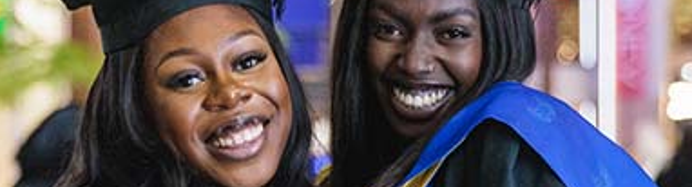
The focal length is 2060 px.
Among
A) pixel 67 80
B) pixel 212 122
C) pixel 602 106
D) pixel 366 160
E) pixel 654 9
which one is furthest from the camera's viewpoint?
pixel 654 9

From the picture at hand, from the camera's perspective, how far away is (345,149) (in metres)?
3.46

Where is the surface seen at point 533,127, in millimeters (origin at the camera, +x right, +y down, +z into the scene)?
(280, 51, 3079)

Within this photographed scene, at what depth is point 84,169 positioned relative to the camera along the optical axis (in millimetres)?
2978

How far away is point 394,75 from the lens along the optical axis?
10.8 ft

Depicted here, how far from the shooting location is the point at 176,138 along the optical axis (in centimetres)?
293

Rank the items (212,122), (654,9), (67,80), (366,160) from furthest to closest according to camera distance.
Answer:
(654,9)
(67,80)
(366,160)
(212,122)

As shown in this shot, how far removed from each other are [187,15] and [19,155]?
3313mm

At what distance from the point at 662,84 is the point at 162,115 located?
1011 inches

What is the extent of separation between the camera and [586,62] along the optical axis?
2653 centimetres

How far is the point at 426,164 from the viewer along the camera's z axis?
311 cm

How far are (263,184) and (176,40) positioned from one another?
0.26m

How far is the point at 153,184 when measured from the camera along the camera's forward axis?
2.96 metres

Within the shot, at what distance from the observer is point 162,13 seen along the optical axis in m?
2.92

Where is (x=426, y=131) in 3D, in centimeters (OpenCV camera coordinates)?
(13, 6, 330)

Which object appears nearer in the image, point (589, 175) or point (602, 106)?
point (589, 175)

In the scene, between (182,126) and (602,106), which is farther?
(602,106)

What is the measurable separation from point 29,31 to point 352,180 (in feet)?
22.3

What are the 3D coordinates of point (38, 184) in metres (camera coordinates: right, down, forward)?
(-0.90, 0.26, 6.00)

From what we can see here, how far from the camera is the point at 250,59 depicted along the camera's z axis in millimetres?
2939

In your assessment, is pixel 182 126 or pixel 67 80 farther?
pixel 67 80

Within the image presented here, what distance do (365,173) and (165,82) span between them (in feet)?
2.00

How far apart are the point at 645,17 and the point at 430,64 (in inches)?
861
